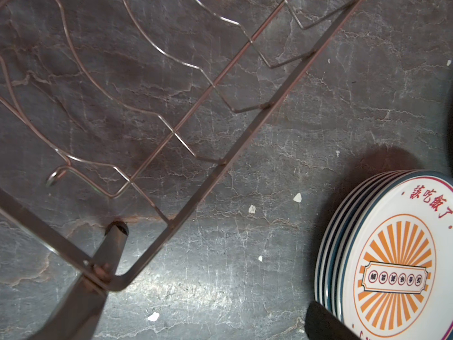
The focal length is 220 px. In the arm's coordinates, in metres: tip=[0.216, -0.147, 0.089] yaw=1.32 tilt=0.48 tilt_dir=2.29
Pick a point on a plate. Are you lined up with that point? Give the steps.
Plate: at (407, 275)
Spot straight below the gripper: (167, 253)
Offset right in the picture ≈ 0.228 m
Offset up in the picture ≈ -0.035 m
Picture right, in the arm's axes = (cos(yaw), sin(yaw)) = (cos(1.32), sin(1.32)) = (0.248, 0.969)
Picture up, in the arm's axes = (-sin(yaw), cos(yaw)) = (-0.969, 0.248)
Move = offset right × picture right + offset up × picture up = 0.228 × (0.248, 0.969) + (-0.035) × (-0.969, 0.248) = (0.090, 0.212) m
Goal = tip + move = (0.216, -0.147) + (0.090, 0.212) = (0.306, 0.065) m
Distance to move = √(0.090² + 0.212²) = 0.230 m
Lined up (within 0.02 m)? 0.230 ≥ 0.02, so no
